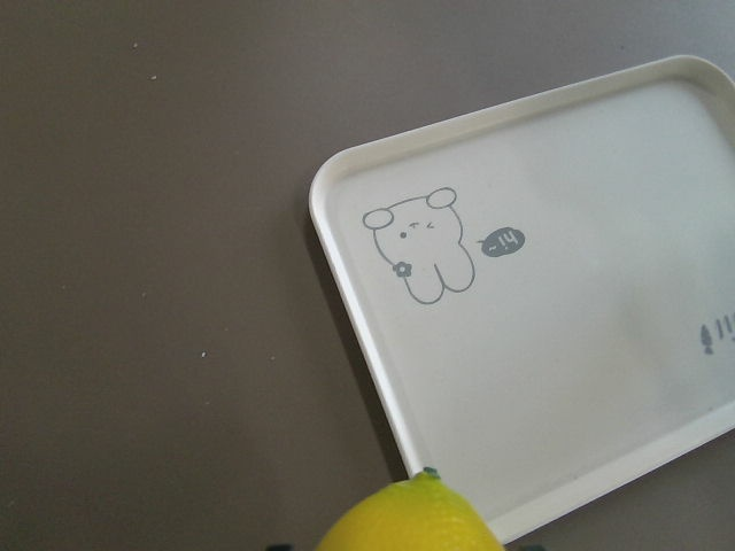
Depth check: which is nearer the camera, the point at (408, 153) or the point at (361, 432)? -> the point at (361, 432)
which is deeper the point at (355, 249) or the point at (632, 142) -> the point at (632, 142)
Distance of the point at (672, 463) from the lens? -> approximately 11.3 inches
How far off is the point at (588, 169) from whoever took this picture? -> approximately 13.4 inches
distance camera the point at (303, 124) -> approximately 12.8 inches
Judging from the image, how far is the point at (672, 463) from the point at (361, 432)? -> approximately 6.7 inches
